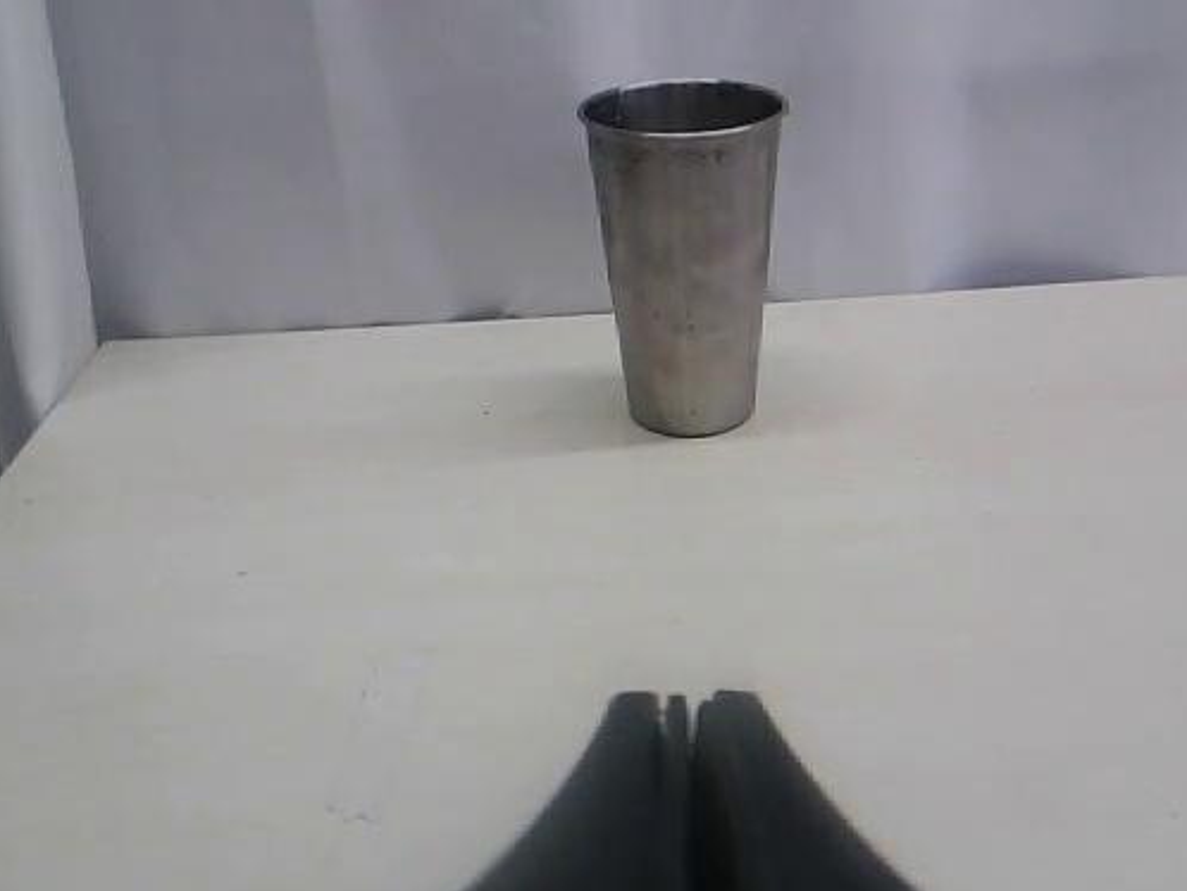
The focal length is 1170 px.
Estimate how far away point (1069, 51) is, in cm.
63.0
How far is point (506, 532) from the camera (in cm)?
48.5
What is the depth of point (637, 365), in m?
0.538
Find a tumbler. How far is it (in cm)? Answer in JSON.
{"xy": [685, 248], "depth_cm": 48.9}
